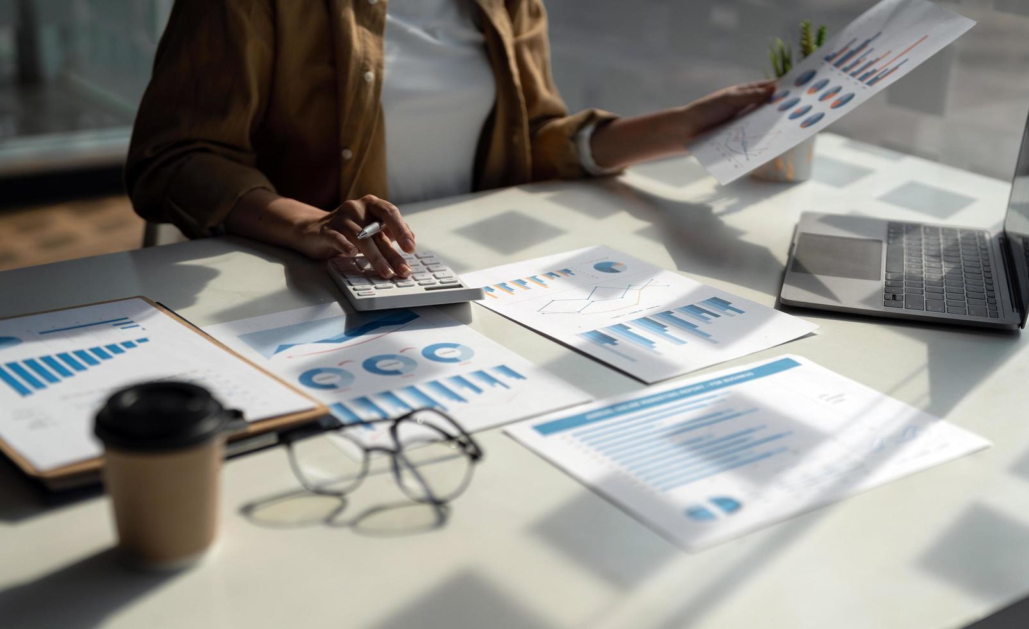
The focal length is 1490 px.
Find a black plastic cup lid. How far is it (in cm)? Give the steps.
Location: (161, 417)
Edges: (95, 423), (231, 412)
Size in the image = √((231 - 95)² + (423 - 412)²) = 136 px
Physical size ≈ 8.1 cm
Depth = focal length · physical size / size in the image = 1490 · 8.1 / 136 = 88.7 cm
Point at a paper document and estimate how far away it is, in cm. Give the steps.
Location: (742, 447)
Edges: (511, 434), (981, 439)
Size in the image = √((981 - 511)² + (439 - 434)²) = 470 px
Physical size ≈ 33.6 cm
Depth = focal length · physical size / size in the image = 1490 · 33.6 / 470 = 106.5 cm
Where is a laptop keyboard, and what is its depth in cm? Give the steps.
Location: (940, 270)
Edges: (886, 254), (995, 288)
Size in the image = √((995 - 886)² + (288 - 254)²) = 114 px
Physical size ≈ 10.9 cm
Depth = focal length · physical size / size in the image = 1490 · 10.9 / 114 = 142.5 cm
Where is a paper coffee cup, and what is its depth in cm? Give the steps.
Location: (163, 468)
Edges: (161, 382), (169, 567)
Size in the image = √((169 - 161)² + (567 - 382)²) = 185 px
Physical size ≈ 11.2 cm
Depth = focal length · physical size / size in the image = 1490 · 11.2 / 185 = 90.2 cm
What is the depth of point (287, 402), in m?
1.05
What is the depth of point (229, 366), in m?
1.10
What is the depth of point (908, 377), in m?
1.19
